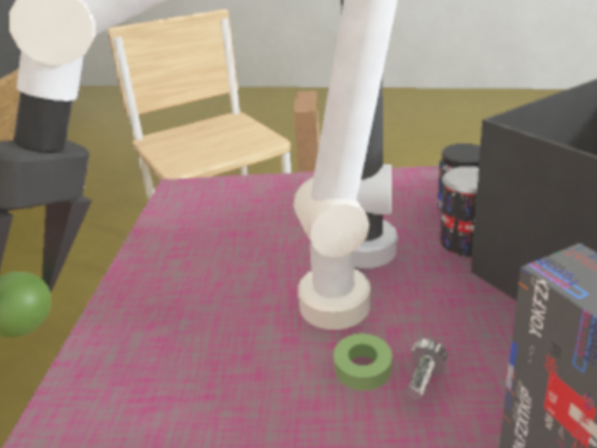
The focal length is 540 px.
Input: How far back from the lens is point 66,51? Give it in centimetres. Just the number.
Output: 47.2
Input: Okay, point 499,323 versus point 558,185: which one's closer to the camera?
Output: point 558,185
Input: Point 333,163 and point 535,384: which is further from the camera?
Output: point 333,163
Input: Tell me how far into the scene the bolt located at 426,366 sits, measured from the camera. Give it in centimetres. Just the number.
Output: 57.7
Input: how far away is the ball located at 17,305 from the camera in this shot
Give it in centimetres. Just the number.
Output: 55.6
